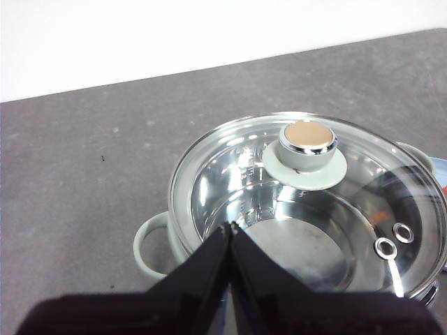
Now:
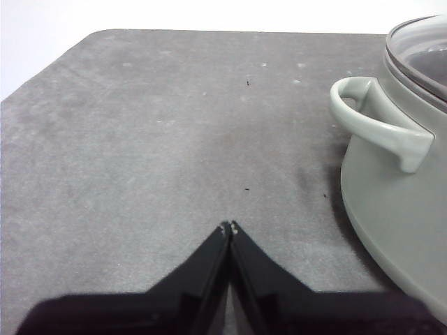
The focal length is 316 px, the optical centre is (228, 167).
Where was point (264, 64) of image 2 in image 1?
[116, 129]
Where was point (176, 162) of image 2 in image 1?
[44, 279]
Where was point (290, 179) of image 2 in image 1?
[148, 262]
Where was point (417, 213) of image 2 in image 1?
hidden
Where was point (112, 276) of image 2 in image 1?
out of view
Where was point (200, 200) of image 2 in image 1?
hidden
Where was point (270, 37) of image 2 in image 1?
[119, 90]
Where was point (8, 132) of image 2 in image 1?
out of view
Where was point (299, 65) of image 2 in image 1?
[148, 123]
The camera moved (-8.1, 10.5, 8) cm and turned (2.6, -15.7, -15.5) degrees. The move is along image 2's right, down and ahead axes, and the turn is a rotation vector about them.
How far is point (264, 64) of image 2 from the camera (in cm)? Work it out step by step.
Same point in image 1: (116, 129)
Lens distortion: small
With the camera's turn undone = (116, 129) rotated by (-2.6, 15.7, 15.5) degrees = (218, 129)
Disparity in y = 129 - 64 = 65 px
Pixels from centre = 129 - 167 = -38 px
Depth = (focal length · move down - pixels from centre · move ahead) / disparity = (316 · 10.5 - (-38) · 8) / 65 = (3318 - (-304)) / 65 = 3622 / 65 = 55.7 cm
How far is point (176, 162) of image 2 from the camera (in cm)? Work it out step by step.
Same point in image 1: (44, 279)
Lens distortion: small
With the camera's turn undone = (44, 279) rotated by (-2.6, 15.7, 15.5) degrees = (122, 244)
Disparity in y = 244 - 162 = 82 px
Pixels from centre = 244 - 167 = 77 px
Depth = (focal length · move down - pixels from centre · move ahead) / disparity = (316 · 10.5 - 77 · 8) / 82 = (3318 - 616) / 82 = 2702 / 82 = 33.0 cm
